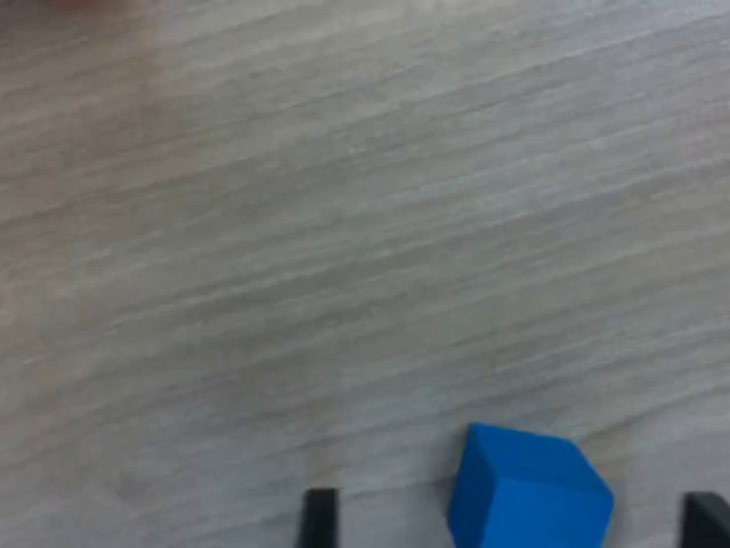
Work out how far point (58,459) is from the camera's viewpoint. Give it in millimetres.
159 millimeters

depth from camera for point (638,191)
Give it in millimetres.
154 millimeters

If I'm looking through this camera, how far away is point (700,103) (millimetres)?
150 millimeters

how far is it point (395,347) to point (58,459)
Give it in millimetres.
80 millimeters

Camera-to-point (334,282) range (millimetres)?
154 millimeters

